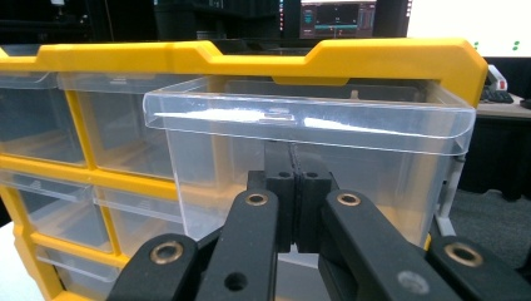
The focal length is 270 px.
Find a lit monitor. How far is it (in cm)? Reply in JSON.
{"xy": [338, 19], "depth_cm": 140.4}
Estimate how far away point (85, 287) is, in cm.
32.4
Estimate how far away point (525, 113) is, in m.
0.967
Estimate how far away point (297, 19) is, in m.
1.489
